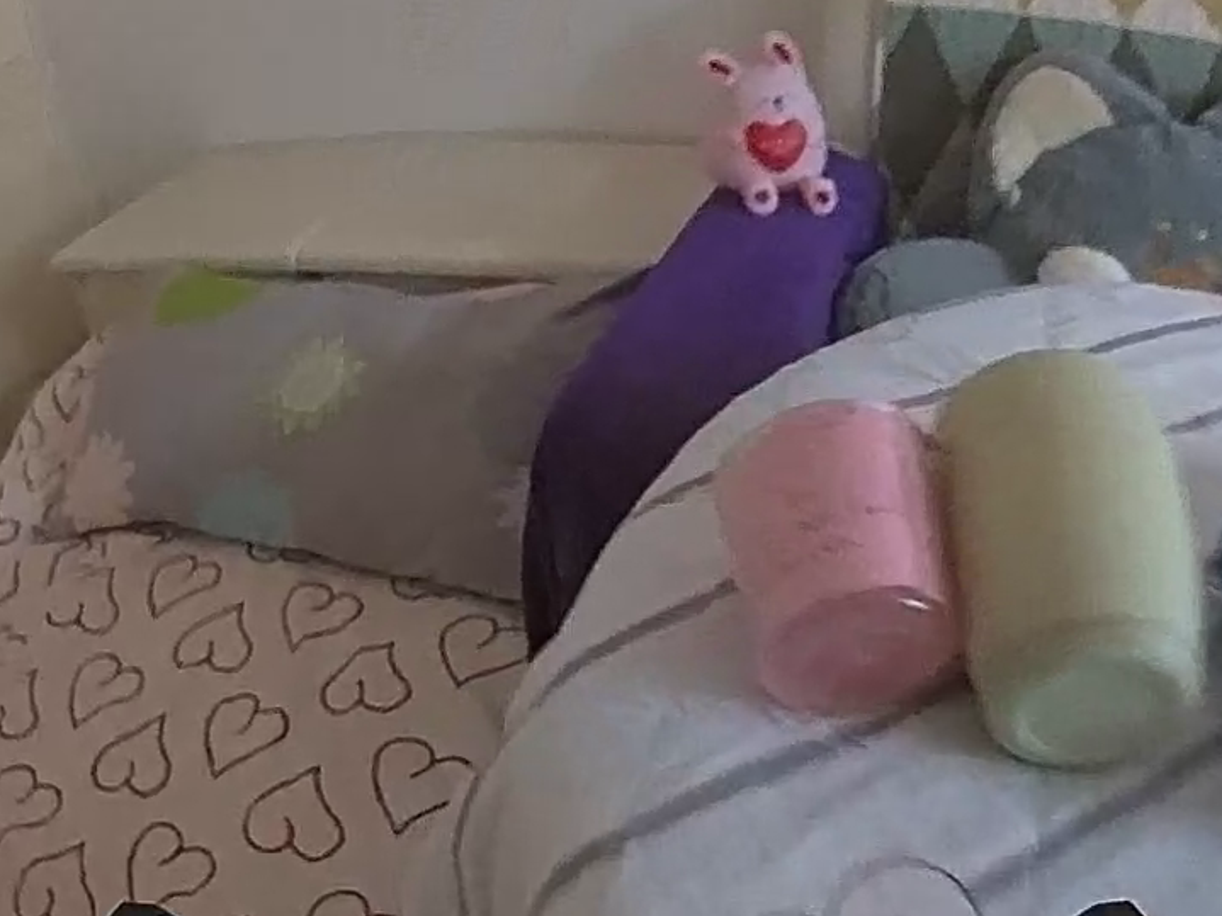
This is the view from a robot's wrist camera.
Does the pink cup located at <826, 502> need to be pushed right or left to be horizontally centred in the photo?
left
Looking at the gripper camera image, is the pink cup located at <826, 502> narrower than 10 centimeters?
yep
